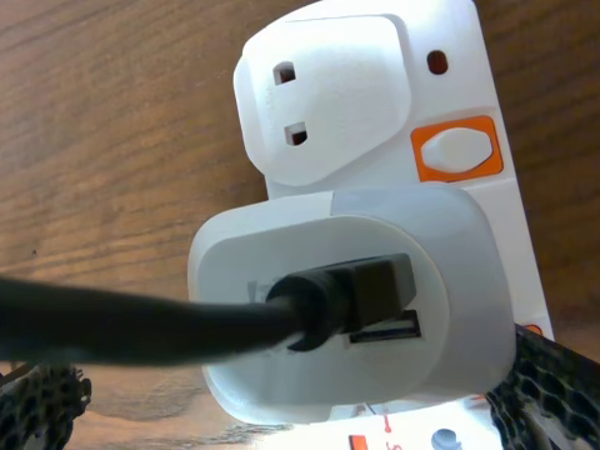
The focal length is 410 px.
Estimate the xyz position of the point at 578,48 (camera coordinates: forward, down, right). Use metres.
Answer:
(0.121, -0.050, 0.078)

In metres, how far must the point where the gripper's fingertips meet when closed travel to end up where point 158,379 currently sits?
0.087

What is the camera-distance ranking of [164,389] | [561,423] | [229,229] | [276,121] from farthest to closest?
[164,389] → [276,121] → [229,229] → [561,423]

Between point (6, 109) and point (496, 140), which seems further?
point (6, 109)

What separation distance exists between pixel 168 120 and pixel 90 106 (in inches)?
1.65

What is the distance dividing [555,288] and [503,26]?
0.258ft

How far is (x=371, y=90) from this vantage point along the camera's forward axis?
108 mm

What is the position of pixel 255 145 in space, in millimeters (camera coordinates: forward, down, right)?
(118, -23, -13)

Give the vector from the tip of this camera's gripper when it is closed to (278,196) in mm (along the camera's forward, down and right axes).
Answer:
(24, -43, 3)

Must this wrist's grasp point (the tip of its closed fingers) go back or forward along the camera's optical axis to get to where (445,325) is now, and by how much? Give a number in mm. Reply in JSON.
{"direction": "back", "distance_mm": 19}

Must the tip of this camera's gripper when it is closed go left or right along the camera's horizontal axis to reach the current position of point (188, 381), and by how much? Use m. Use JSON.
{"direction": "left", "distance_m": 0.035}

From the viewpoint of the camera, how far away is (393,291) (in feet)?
0.187

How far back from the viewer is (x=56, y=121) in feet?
0.577

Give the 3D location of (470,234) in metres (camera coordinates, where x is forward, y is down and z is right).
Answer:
(0.080, 0.002, 0.032)

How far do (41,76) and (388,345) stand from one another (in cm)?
19.4

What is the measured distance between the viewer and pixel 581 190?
12.1 cm

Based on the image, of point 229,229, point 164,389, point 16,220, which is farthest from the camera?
point 16,220

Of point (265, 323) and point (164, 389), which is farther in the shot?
point (164, 389)

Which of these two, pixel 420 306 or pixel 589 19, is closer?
pixel 420 306

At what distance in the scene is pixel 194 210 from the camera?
15.5 centimetres

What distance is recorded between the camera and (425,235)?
79 mm

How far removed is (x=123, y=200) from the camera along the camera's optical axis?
0.543 feet

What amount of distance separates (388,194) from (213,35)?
4.26 inches

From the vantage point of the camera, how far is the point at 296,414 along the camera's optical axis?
0.084 meters

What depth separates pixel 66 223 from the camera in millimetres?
174

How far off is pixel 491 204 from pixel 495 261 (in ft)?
0.107

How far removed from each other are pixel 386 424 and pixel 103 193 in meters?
0.140
